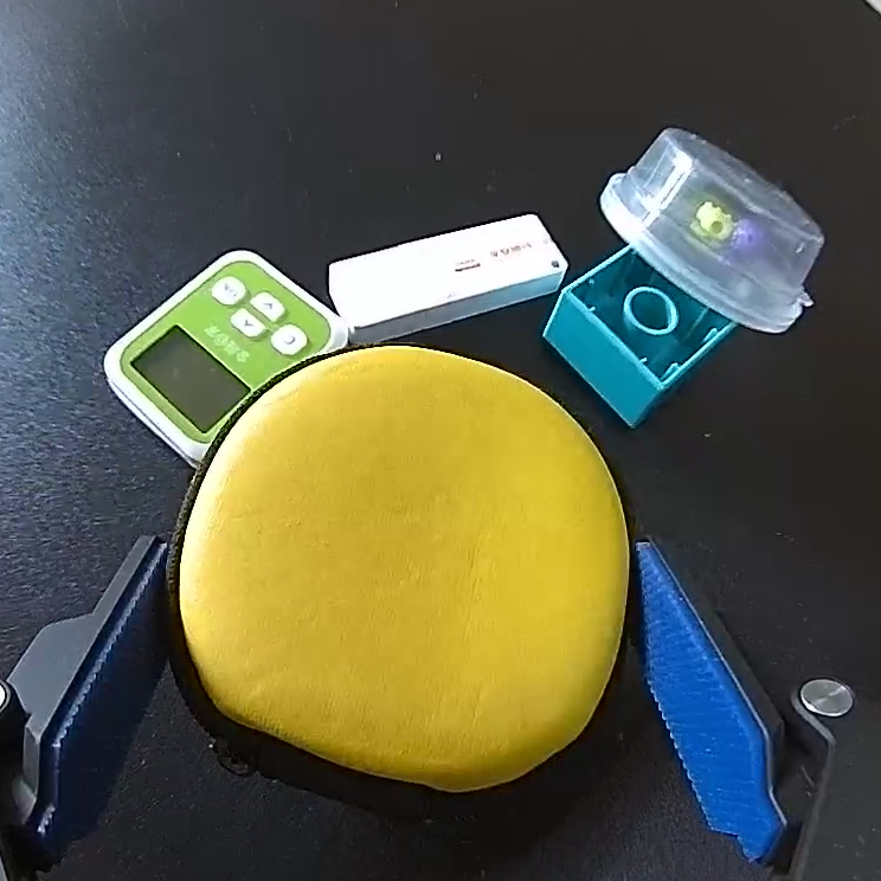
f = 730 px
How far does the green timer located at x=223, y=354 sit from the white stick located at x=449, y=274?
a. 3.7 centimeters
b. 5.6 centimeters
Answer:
b
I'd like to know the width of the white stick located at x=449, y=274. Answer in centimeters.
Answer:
2.2 centimeters
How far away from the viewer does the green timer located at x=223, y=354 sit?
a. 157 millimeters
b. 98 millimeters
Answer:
a
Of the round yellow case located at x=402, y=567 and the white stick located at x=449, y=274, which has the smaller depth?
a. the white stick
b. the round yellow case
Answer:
b
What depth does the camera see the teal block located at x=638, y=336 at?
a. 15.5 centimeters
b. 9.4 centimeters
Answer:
a
